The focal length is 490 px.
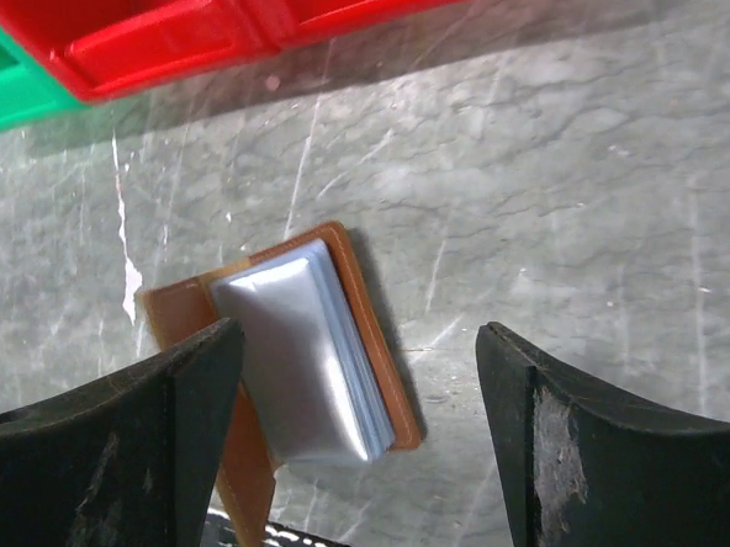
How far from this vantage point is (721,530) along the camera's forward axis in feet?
0.164

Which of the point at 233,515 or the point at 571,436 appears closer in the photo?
the point at 571,436

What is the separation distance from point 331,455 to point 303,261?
0.086 metres

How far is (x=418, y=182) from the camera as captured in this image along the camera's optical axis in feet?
0.644

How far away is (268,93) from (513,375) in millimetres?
177

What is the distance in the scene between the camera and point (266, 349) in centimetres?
21.1

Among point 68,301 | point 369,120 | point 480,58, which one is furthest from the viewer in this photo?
point 68,301

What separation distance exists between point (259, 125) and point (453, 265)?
115mm

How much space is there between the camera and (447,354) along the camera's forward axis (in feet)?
0.653

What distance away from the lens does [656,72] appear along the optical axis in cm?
15.3

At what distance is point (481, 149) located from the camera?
18.3 centimetres

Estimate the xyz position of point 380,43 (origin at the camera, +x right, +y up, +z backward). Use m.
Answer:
(0.006, 0.094, -0.197)

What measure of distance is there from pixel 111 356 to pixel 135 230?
0.085 meters

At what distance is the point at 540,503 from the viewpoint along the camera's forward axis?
95mm

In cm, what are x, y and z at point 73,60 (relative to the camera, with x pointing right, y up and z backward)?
(-13.3, 9.7, -22.2)

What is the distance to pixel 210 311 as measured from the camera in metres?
0.217

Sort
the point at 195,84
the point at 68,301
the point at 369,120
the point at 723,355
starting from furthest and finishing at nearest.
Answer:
the point at 68,301, the point at 195,84, the point at 369,120, the point at 723,355

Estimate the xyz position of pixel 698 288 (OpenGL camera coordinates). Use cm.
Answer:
(10.9, -0.5, -15.4)

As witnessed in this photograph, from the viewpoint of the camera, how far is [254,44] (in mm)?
186

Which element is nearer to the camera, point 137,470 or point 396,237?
point 137,470

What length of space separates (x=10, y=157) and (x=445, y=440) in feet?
1.121

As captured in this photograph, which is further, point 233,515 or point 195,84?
point 195,84

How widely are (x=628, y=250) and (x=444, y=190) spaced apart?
0.230ft
